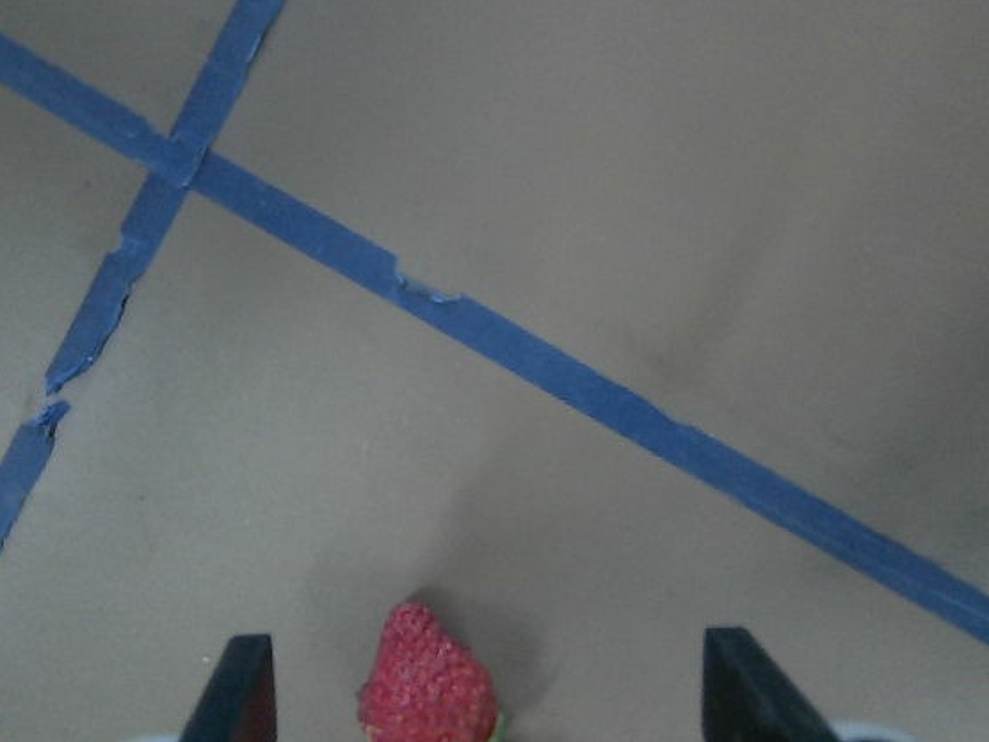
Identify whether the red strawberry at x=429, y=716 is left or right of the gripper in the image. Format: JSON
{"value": "left"}

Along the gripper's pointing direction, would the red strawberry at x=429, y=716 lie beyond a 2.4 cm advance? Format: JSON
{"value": false}

